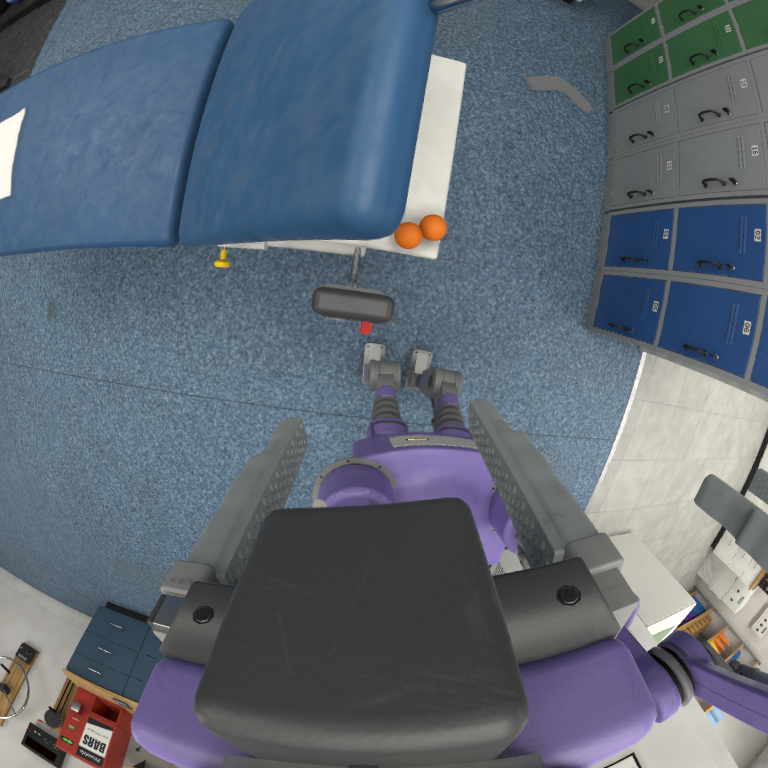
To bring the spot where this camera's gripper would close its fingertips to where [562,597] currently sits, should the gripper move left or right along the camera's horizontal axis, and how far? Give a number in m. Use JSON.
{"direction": "right", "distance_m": 0.030}

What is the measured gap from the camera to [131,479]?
1.532m

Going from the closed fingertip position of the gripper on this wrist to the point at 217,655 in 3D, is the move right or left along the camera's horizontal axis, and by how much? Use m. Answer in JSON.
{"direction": "left", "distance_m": 0.018}

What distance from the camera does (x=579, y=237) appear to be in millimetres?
1362

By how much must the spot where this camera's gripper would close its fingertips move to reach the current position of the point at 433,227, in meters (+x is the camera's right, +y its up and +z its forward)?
(0.103, 0.348, 0.505)

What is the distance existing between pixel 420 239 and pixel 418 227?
1.04 inches

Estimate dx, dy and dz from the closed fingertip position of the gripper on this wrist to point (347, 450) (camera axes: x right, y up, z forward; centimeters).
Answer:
(-17.0, -28.8, 141.1)

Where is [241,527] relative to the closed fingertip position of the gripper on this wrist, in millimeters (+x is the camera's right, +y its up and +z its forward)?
(-43, -22, -77)

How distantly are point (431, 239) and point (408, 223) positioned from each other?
2.42 inches

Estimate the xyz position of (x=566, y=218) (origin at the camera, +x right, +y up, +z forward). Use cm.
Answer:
(84.8, 76.9, 133.1)

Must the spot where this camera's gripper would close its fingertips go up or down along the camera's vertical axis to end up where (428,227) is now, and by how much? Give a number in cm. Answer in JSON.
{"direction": "up", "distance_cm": 34.9}

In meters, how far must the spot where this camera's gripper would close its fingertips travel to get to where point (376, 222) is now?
0.160

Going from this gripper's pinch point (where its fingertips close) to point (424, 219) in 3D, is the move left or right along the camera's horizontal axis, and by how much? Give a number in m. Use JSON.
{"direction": "right", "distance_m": 0.085}

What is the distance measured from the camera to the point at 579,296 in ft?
4.761

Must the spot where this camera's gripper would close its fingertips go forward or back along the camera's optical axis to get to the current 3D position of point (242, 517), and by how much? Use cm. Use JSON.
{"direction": "back", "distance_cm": 7.3}

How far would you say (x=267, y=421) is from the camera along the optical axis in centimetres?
150.0

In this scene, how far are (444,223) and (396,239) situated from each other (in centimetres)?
11.0

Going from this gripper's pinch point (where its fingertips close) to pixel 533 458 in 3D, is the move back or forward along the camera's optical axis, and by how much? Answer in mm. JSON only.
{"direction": "back", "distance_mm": 60}

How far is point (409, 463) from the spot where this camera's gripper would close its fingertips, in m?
0.500

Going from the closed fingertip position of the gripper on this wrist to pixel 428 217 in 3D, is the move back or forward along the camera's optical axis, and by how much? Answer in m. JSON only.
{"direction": "forward", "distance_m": 0.507}
